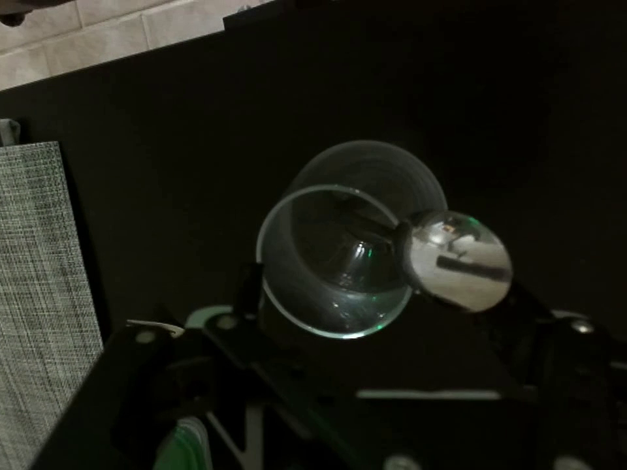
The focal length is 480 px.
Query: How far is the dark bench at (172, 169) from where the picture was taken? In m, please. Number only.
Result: 0.339
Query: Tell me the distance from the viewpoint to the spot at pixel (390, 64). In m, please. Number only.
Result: 0.278
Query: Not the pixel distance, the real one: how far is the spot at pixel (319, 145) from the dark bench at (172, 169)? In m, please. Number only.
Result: 0.111
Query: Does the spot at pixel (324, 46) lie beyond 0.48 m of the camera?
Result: no
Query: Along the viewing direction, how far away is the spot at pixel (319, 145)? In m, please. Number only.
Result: 0.304
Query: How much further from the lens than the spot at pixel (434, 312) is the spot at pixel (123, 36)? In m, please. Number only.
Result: 0.823
